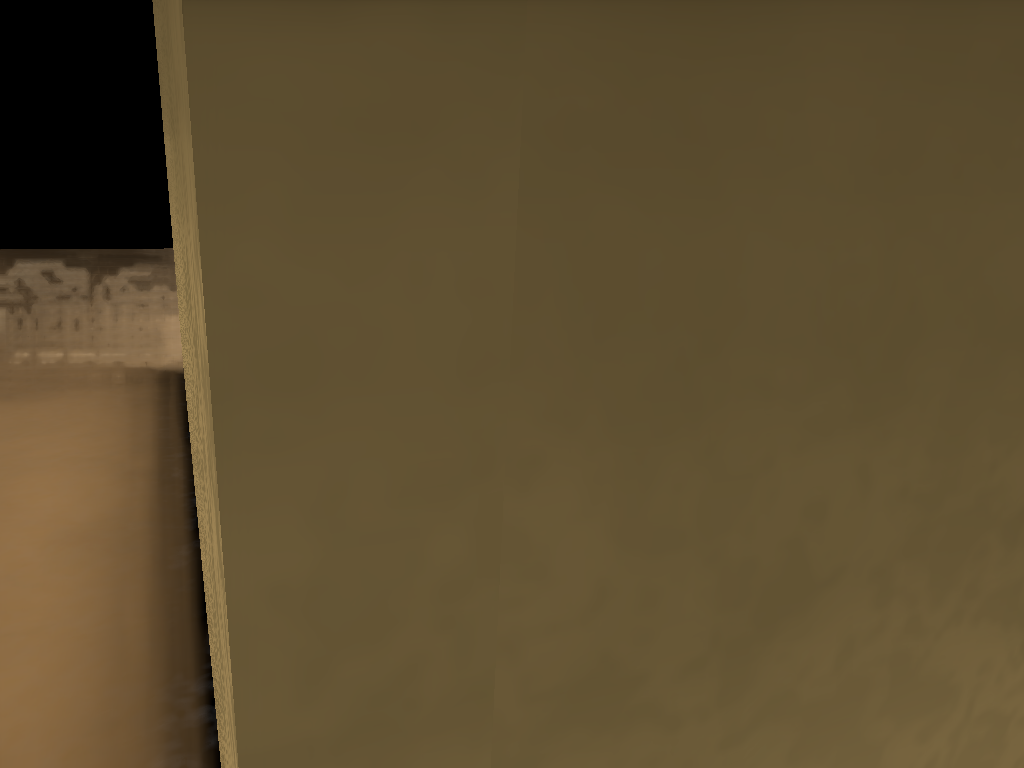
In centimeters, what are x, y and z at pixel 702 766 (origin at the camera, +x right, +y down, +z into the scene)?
(9.7, 19.4, 38.1)

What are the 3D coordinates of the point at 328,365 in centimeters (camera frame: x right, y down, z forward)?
(-5.9, -0.6, 24.2)

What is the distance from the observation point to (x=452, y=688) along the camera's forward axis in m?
0.301

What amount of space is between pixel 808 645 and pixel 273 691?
0.877ft

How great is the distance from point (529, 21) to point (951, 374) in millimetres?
274

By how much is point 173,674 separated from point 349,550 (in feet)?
4.242

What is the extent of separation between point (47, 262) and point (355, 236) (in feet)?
20.457

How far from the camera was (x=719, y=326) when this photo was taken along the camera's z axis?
303mm

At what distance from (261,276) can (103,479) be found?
215.7cm

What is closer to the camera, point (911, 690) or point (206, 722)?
point (911, 690)

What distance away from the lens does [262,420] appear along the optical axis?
239mm

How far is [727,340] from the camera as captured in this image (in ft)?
1.008

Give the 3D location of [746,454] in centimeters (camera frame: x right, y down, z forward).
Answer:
(10.3, 3.1, 33.0)

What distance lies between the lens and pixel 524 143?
0.813ft

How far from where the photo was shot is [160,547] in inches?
69.04

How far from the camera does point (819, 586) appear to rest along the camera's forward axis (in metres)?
0.377

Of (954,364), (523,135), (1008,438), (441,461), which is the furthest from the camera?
(1008,438)

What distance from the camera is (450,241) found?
24.7 cm

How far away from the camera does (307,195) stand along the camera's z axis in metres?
0.225

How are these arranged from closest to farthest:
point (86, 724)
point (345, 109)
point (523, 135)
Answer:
1. point (345, 109)
2. point (523, 135)
3. point (86, 724)

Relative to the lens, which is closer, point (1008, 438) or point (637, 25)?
point (637, 25)

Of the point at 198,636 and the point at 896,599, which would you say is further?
the point at 198,636

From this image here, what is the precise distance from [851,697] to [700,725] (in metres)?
0.106
